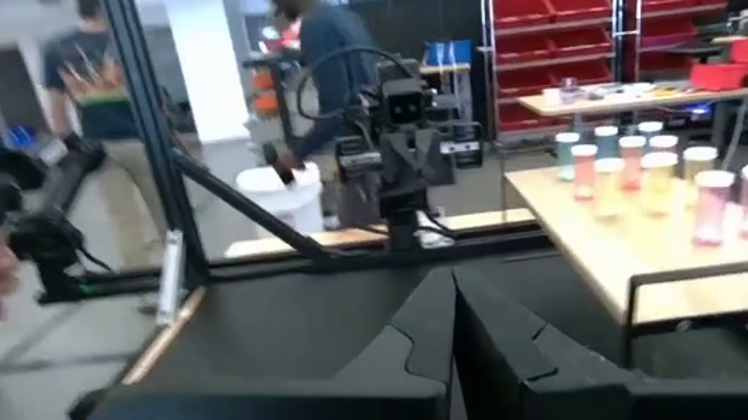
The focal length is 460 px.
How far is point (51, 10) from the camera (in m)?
3.856
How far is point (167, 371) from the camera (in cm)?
56.0
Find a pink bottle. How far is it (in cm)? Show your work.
Pixel: (711, 180)
Edge pixels: (712, 245), (714, 170)
Apparent span = sqrt((714 - 712)^2 + (245 - 170)^2) = 75 px
Real span: about 6.6 cm
Depth = focal length * real span / apparent span = 460 * 6.6 / 75 = 40.5 cm
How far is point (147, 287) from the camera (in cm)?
77.5
